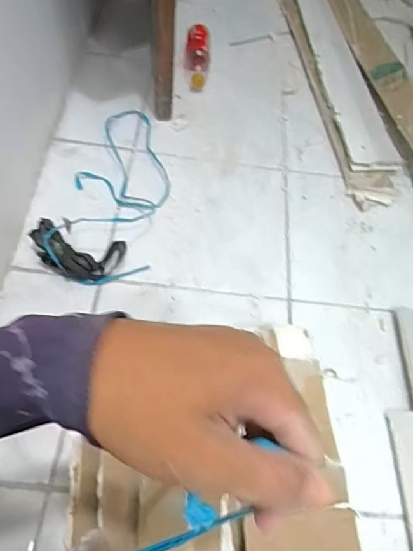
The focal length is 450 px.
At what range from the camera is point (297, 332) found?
1.864ft

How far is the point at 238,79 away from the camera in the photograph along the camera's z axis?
3.582 feet

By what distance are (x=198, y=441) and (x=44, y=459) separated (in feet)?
1.59

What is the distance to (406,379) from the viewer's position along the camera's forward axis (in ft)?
2.19

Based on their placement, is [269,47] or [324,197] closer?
[324,197]

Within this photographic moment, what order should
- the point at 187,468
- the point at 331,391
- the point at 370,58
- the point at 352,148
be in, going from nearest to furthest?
the point at 187,468 → the point at 331,391 → the point at 352,148 → the point at 370,58

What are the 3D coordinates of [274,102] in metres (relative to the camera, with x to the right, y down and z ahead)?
(0.159, -0.402, 1.027)

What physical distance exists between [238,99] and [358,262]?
1.602 ft

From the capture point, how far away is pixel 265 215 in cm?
82.6

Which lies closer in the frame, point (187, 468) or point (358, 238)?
point (187, 468)

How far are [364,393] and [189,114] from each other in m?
0.68

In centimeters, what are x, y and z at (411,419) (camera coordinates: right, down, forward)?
(29.4, 20.6, 63.0)

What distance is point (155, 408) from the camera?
0.17 metres

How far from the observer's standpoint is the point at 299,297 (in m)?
0.75

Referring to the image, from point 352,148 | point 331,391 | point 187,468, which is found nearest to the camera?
point 187,468

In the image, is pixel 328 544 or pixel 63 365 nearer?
pixel 63 365

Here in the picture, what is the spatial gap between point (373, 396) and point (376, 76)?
800 mm

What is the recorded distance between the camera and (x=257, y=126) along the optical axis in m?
0.97

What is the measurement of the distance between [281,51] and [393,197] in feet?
1.82

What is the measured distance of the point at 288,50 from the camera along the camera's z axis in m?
1.18

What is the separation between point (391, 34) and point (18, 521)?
1442 mm

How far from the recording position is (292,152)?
3.098 feet

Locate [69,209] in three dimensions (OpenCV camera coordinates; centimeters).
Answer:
(-24.4, -11.8, 80.4)
